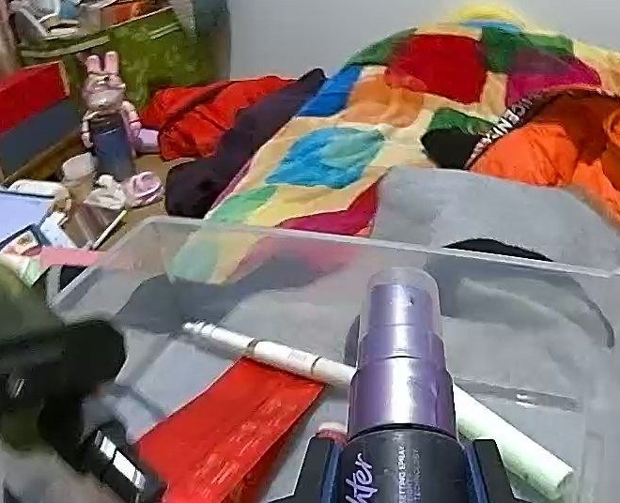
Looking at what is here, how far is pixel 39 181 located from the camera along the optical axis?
3.691ft

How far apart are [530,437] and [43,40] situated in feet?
6.525

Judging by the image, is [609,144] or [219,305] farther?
[609,144]

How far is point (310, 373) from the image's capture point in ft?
0.931

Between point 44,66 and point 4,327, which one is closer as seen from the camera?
point 4,327

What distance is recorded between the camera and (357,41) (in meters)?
1.817

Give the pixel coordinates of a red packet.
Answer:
(229, 444)

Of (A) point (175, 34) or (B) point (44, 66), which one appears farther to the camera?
(A) point (175, 34)

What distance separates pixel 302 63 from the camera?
1944 millimetres

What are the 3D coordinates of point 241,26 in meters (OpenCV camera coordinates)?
(-0.258, -0.799, 1.953)

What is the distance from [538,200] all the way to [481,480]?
37.6cm

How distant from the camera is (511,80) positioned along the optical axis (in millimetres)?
802

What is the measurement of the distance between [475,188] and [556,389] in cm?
21.3

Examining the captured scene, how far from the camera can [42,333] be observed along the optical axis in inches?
5.44

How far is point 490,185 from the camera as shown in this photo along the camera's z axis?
0.438 metres

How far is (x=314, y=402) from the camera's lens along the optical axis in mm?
274

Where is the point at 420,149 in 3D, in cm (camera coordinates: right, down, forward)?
(13.7, -13.1, 72.3)

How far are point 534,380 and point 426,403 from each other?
0.166 metres
